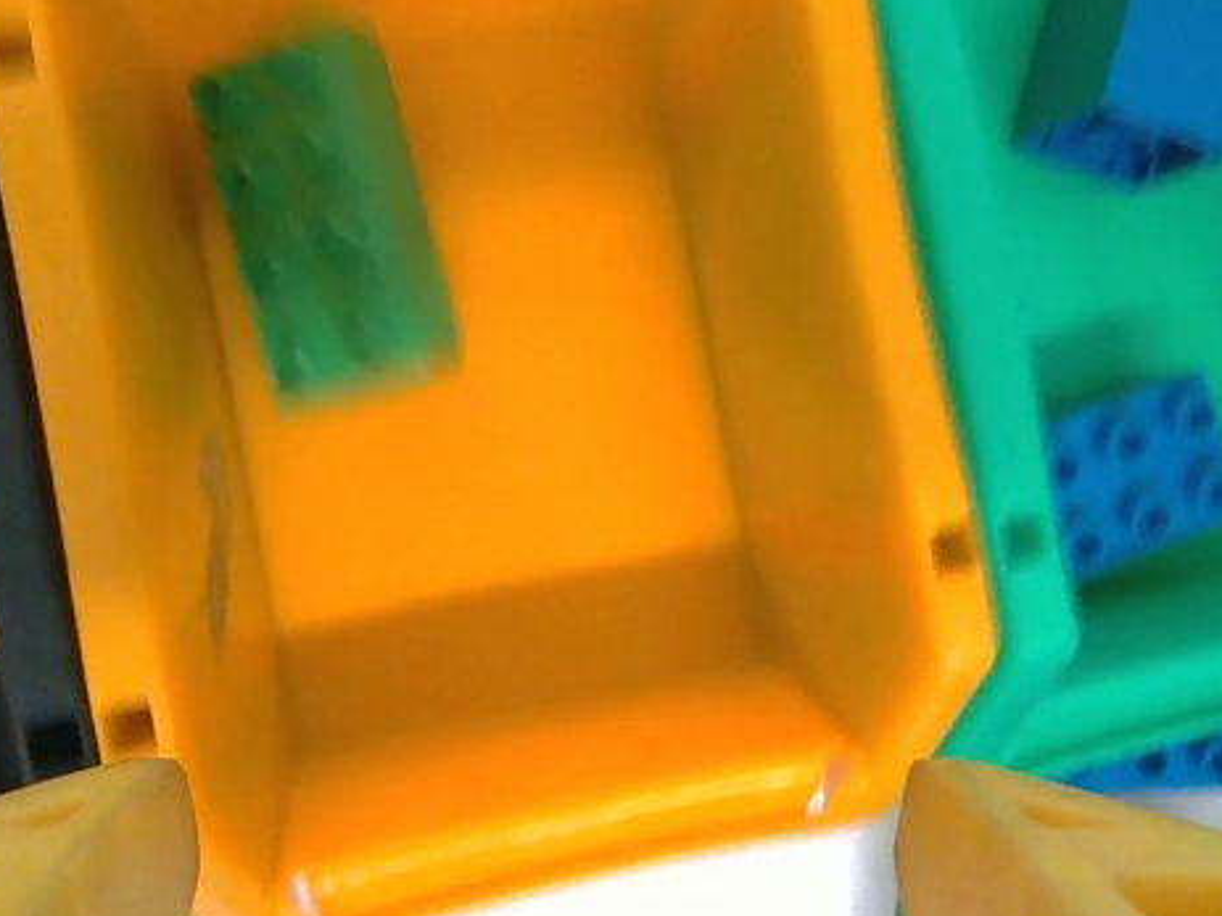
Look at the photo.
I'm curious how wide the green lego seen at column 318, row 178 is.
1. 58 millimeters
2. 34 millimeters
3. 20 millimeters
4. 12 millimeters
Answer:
2
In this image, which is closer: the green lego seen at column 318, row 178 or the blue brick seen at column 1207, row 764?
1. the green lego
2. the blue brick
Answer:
1
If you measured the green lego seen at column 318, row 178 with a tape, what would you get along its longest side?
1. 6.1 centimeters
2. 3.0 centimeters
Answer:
1
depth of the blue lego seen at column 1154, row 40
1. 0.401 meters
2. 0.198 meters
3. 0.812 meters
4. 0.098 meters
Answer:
2
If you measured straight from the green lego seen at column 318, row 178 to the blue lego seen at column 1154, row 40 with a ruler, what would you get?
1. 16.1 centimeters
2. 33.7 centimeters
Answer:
1
